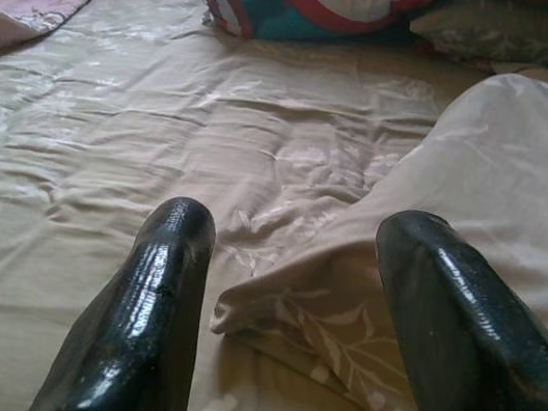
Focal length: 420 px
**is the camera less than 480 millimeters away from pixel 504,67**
no

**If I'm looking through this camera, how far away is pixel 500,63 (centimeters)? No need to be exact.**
86 centimeters

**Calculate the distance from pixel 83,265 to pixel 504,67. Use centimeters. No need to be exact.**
86 centimeters

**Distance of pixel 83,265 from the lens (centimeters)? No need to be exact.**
46 centimeters

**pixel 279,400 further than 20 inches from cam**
no

